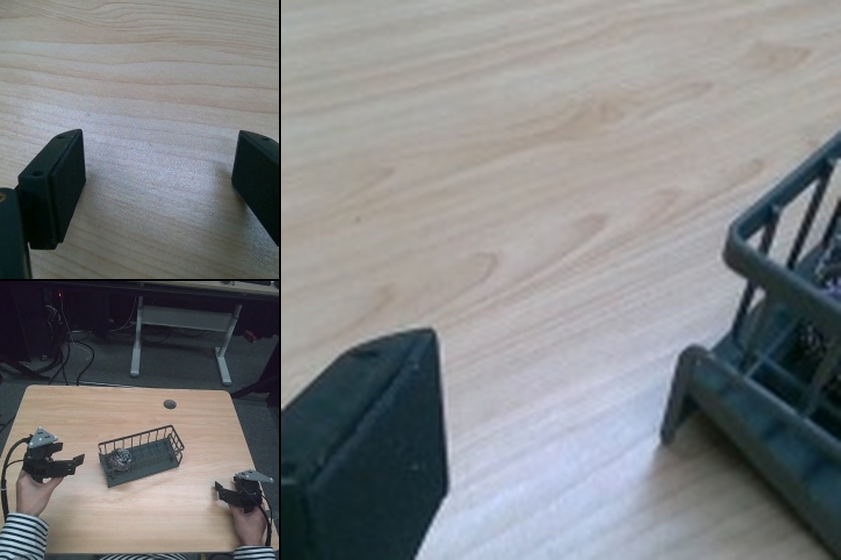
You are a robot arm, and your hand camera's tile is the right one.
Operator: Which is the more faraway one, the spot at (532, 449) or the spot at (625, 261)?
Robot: The spot at (625, 261) is more distant.
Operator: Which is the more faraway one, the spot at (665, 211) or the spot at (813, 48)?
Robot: The spot at (813, 48) is more distant.
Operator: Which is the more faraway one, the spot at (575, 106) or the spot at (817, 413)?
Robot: The spot at (575, 106) is more distant.
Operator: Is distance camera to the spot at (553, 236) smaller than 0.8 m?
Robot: Yep
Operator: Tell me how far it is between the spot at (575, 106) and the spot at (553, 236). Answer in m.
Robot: Straight line: 0.084 m.
